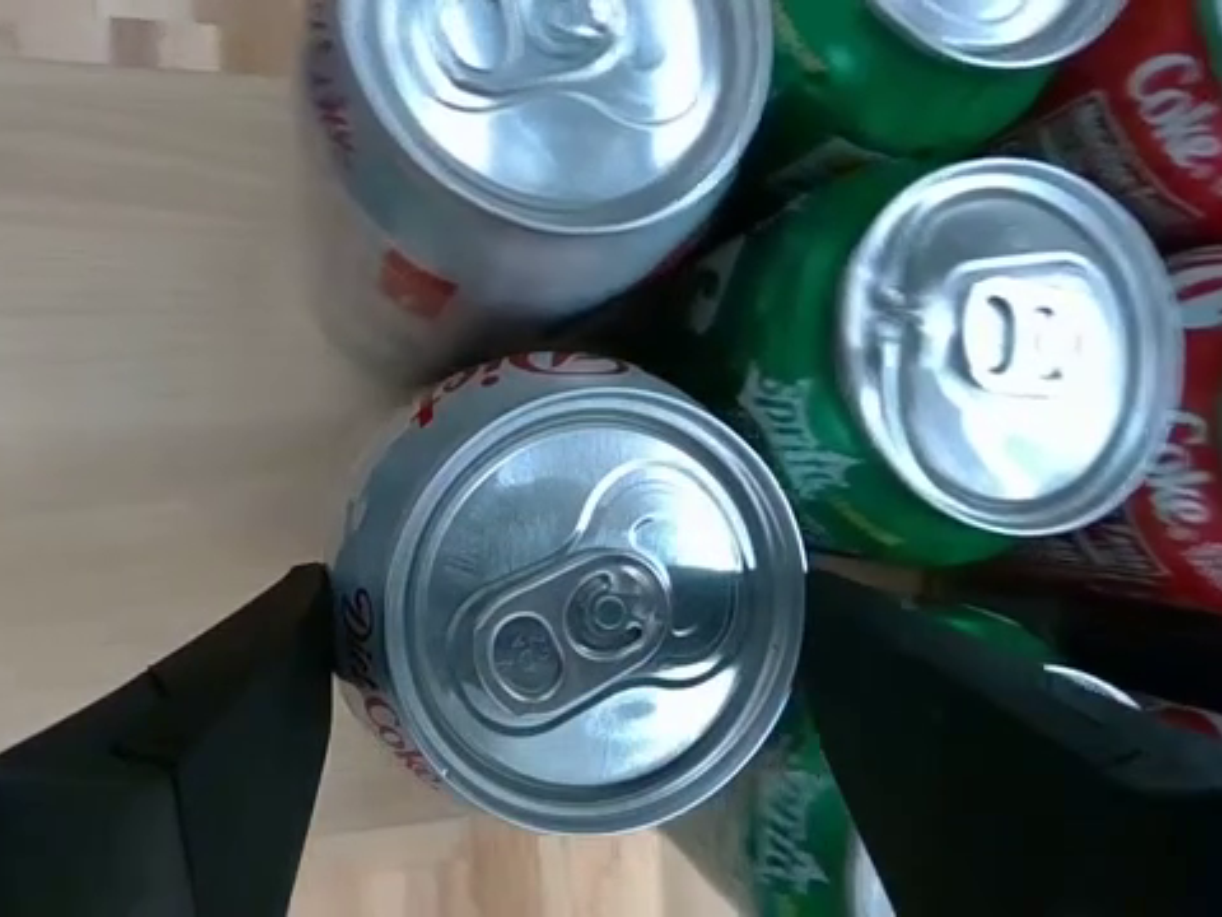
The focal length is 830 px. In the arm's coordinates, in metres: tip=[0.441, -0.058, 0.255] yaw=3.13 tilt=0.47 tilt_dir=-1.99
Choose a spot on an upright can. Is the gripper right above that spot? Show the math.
Upright can: at (566, 594)
Spot straight below the gripper: (589, 598)
Gap right in the image: about -0.007 m
Gap up in the image: about 0.002 m
Image right, in the arm's axes = (cos(yaw), sin(yaw)) = (cos(3.13), sin(3.13)) = (-1.000, 0.012)
Image up, in the arm's axes = (-sin(yaw), cos(yaw)) = (-0.012, -1.000)
Move = gap right * image right + gap up * image up = -0.007 * (-1.000, 0.012) + 0.002 * (-0.012, -1.000) = (0.007, -0.002) m
Target = tip + move = (0.441, -0.058) + (0.007, -0.002) = (0.448, -0.060) m
Distance to move = sqrt(0.007^2 + (-0.002)^2) = 0.007 m
Lined up (within 0.02 m)? 0.007 < 0.02, so yes
